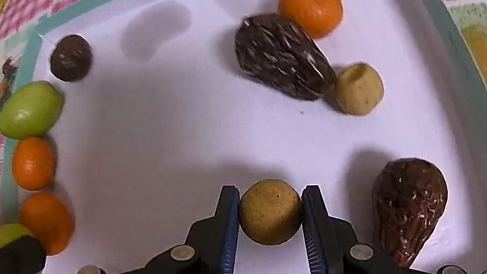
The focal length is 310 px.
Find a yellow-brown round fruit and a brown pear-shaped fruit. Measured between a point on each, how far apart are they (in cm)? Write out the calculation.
Yellow-brown round fruit: pixel (270, 212), depth ~ 10.9 cm
Brown pear-shaped fruit: pixel (408, 208), depth ~ 10.2 cm
Difference across the image ~ 5.1 cm
Depth difference = 10.9 - 10.2 = 0.7 cm
Total distance = sqrt(difference across the image**2 + depth difference**2) = sqrt(5.1**2 + 0.7**2) = 5.1 cm
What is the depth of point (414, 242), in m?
0.101
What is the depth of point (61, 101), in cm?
17.9
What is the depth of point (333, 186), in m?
0.138
